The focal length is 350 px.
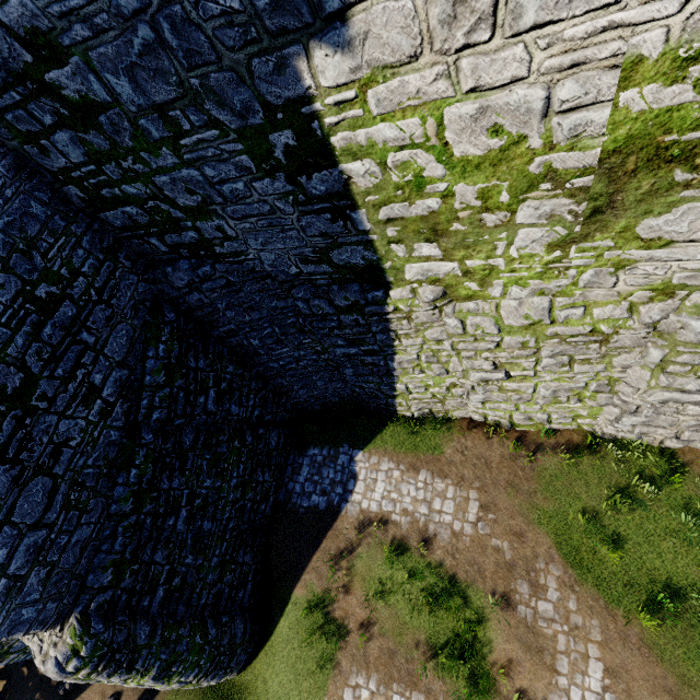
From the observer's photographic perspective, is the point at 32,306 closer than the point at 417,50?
No

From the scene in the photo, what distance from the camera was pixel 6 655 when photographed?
10961mm

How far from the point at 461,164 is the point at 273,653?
13.5 metres

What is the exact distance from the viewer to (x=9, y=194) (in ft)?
20.8

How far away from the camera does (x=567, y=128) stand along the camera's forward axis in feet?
13.0

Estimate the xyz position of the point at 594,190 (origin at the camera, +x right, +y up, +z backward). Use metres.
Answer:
(3.19, 2.07, -4.56)

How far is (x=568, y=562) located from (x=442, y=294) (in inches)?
295

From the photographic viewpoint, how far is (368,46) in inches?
145

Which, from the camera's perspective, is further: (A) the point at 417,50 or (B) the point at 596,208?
(B) the point at 596,208

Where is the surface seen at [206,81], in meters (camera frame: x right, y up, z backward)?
(-1.80, 3.37, -4.39)

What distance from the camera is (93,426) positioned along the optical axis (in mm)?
7789

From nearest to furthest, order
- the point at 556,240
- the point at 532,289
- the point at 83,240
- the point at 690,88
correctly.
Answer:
the point at 690,88 < the point at 556,240 < the point at 532,289 < the point at 83,240

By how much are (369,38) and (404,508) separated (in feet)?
34.8

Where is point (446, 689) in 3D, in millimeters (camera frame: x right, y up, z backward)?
(2400, -8422, -8680)

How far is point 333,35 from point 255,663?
1500cm

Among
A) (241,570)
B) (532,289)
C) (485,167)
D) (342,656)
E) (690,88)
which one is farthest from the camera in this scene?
(241,570)

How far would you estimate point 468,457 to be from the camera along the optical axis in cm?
1048

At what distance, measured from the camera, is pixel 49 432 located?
704 cm

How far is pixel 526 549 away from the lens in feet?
29.8

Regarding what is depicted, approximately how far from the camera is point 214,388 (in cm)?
999

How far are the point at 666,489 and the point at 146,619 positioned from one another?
13.0 metres

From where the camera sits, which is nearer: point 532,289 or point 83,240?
point 532,289

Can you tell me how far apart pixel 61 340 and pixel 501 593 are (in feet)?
38.7
